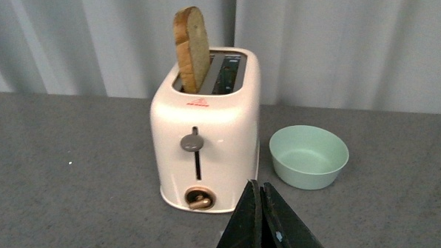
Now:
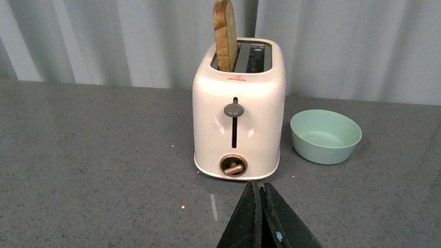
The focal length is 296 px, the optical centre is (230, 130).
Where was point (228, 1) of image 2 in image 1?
[193, 9]
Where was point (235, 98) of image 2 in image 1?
[195, 127]
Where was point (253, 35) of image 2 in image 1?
[232, 41]
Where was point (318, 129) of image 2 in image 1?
[303, 145]
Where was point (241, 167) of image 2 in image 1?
[208, 201]
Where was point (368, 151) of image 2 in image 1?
[357, 171]
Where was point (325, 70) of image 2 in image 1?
[313, 77]
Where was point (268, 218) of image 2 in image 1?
on the gripper
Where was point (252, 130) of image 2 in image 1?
[218, 161]
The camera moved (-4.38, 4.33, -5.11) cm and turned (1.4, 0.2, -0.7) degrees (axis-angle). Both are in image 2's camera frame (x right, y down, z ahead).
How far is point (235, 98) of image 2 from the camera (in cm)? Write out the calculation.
Same point in image 1: (195, 127)
Lens distortion: small
Corrected for the turn = (195, 127) rotated by (-1.4, -0.2, 0.7) degrees = (194, 134)
Disparity in x = 194 - 235 = -41 px
Pixels from centre = 194 - 230 = -36 px
Depth = (focal length × move right - pixels from centre × move ahead) / disparity = (296 × (-4.38) - (-36) × (-5.11)) / (-41) = (-1296.48 - 183.96) / (-41) = -1480.44 / (-41) = 36.1 cm
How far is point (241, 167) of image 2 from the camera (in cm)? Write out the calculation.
Same point in image 1: (208, 201)
Lens distortion: small
Corrected for the turn = (208, 201) rotated by (-1.4, -0.2, 0.7) degrees = (206, 208)
Disparity in y = 208 - 167 = 41 px
Pixels from centre = 208 - 130 = 78 px
Depth = (focal length × move down - pixels from centre × move ahead) / disparity = (296 × 4.33 - 78 × (-5.11)) / 41 = (1281.68 - (-398.58)) / 41 = 1680.26 / 41 = 41.0 cm
